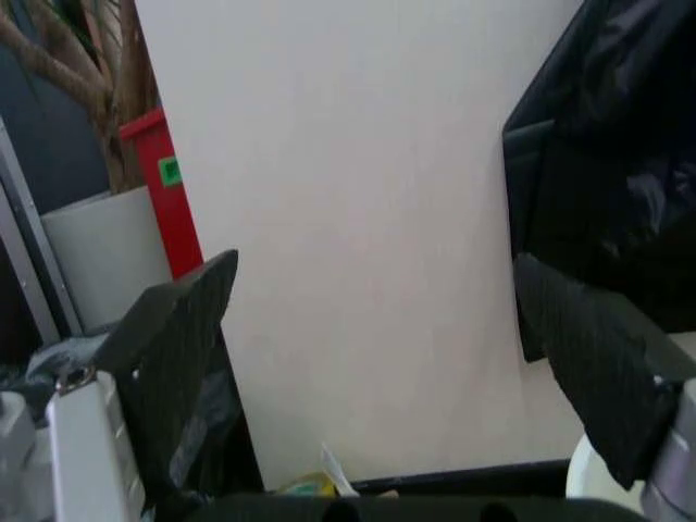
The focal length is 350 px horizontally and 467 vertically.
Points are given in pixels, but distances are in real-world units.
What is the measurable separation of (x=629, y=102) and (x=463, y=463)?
17.21 inches

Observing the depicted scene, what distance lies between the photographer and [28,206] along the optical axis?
94.3cm

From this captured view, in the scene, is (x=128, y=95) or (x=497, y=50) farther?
(x=128, y=95)

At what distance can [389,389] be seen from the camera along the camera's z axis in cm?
55.9

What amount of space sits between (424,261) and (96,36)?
94.3cm

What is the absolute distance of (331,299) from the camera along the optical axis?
53.5 cm

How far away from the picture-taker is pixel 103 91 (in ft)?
2.79

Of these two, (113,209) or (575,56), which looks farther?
(113,209)

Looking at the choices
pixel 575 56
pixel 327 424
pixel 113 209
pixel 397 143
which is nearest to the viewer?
pixel 575 56

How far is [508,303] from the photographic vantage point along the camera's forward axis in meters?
0.50

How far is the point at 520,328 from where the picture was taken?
1.572ft

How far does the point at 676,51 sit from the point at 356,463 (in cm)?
57.7

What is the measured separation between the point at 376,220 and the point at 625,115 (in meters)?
0.29

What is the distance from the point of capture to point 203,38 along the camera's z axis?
0.47 m

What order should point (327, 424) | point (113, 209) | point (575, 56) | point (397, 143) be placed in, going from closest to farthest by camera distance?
point (575, 56), point (397, 143), point (327, 424), point (113, 209)

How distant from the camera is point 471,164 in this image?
0.46 m

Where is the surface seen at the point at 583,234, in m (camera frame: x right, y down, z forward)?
(0.287, -0.026, 0.424)

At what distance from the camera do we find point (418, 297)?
0.51 metres

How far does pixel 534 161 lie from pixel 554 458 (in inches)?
14.05

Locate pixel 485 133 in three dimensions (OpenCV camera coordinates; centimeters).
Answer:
(17.7, -12.4, 44.6)

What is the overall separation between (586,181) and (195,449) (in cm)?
56.3

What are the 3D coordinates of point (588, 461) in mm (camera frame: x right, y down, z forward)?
(199, 122, 287)
